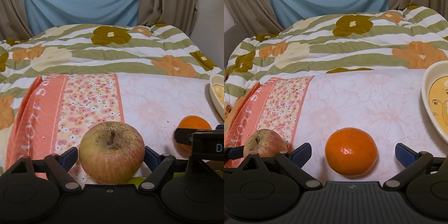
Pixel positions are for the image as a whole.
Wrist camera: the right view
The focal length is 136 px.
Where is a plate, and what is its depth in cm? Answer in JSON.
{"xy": [426, 86], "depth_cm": 19.2}
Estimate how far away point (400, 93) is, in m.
0.23
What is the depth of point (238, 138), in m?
0.21
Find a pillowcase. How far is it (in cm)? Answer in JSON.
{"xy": [248, 116], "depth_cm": 25.3}
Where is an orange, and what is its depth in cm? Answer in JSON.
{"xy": [351, 151], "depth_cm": 13.0}
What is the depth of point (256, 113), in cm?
25.8
